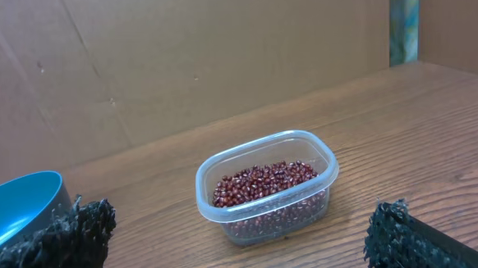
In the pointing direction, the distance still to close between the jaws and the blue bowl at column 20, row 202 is 21.8 centimetres.
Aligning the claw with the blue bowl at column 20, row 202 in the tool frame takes 31.9 centimetres left and 19.3 centimetres down.
